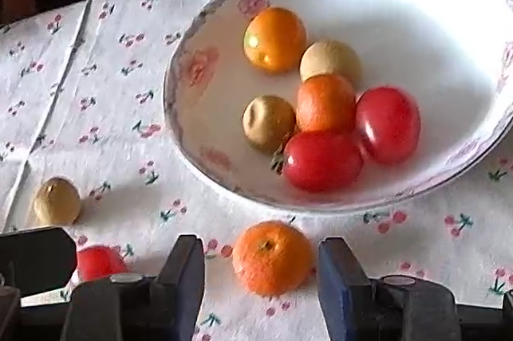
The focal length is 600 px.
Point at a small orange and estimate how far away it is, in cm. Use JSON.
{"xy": [272, 258], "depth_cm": 23.3}
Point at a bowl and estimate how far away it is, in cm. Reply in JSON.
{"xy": [507, 77], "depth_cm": 25.6}
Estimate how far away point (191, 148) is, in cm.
27.3
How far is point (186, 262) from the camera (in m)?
0.12
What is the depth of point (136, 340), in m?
0.09
